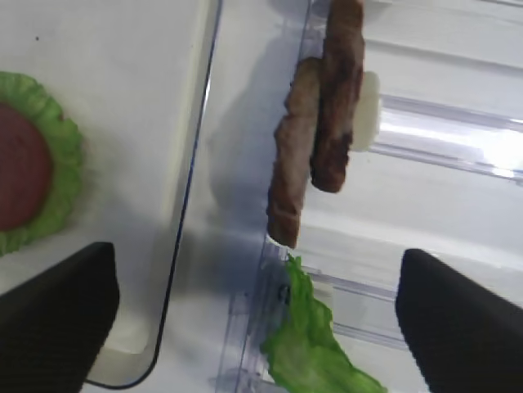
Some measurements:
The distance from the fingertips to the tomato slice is nineteen centimetres.
